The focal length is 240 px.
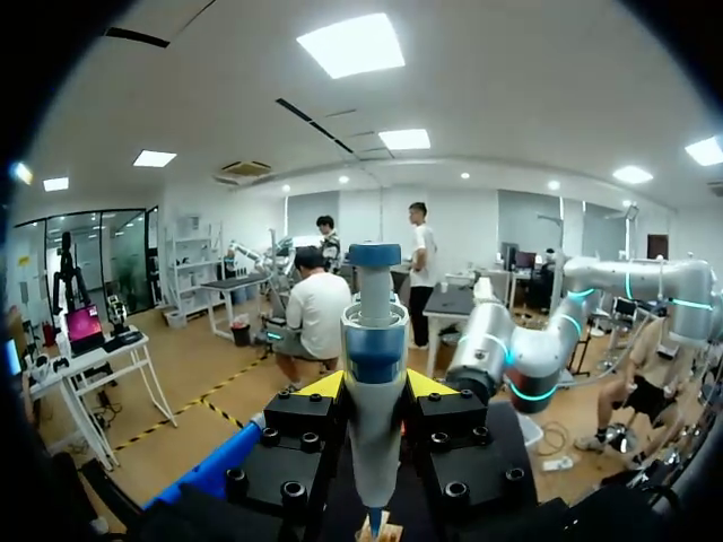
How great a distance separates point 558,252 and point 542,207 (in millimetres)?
3675

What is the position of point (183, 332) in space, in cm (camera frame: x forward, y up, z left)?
(284.3, -79.4, 296.8)

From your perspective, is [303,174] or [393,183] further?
[393,183]

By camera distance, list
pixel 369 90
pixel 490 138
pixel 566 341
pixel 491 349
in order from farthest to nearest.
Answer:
1. pixel 490 138
2. pixel 369 90
3. pixel 566 341
4. pixel 491 349

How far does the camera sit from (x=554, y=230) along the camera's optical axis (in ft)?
14.02

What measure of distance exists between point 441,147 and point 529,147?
1272 millimetres

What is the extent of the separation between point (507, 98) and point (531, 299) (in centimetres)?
323.1

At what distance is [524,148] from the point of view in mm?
2382

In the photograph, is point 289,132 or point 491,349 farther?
point 289,132

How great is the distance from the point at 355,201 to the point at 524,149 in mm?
3995

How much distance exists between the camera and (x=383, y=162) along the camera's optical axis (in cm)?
353.2

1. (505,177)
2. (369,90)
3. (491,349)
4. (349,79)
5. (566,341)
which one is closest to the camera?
(491,349)

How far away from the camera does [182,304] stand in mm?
3258

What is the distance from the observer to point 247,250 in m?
2.54

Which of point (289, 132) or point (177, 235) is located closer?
point (289, 132)

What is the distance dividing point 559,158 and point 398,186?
354.0 centimetres

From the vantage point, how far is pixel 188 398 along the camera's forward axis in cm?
149.3

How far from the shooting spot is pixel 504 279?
4345mm

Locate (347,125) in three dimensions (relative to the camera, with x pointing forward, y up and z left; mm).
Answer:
(2336, 1803, 292)

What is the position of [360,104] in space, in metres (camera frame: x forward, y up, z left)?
(1.857, 1.721, 0.114)

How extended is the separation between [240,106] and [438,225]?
441.3 cm

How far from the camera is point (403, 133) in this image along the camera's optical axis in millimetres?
2475

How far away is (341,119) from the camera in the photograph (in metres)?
2.17
